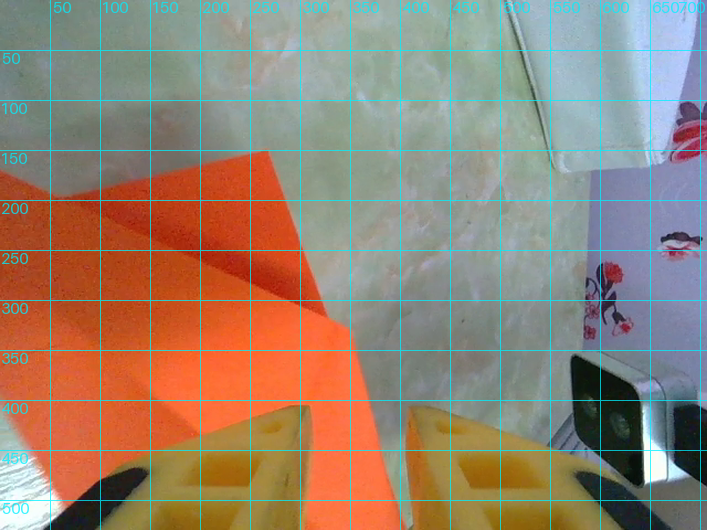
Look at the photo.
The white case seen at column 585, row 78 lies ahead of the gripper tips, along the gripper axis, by 0.316 metres.
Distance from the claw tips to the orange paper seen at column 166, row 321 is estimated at 0.071 metres.
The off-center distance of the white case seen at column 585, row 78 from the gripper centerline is 0.183 metres to the right.
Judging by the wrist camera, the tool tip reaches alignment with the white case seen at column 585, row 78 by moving up.
